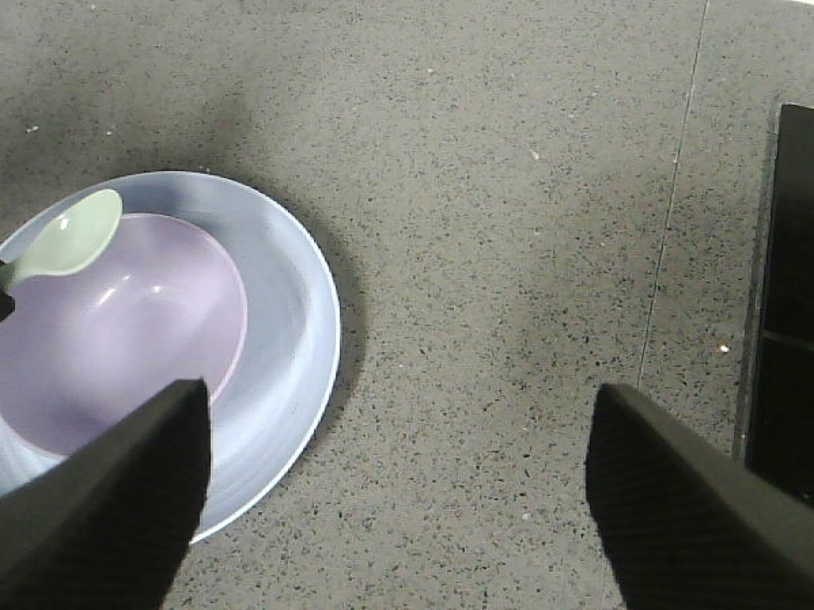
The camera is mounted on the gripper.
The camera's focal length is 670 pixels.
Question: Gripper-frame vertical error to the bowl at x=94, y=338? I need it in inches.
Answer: down 4.5 in

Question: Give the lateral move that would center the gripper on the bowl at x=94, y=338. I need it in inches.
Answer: left 7.2 in

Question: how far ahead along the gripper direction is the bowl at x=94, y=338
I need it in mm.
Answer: 258 mm

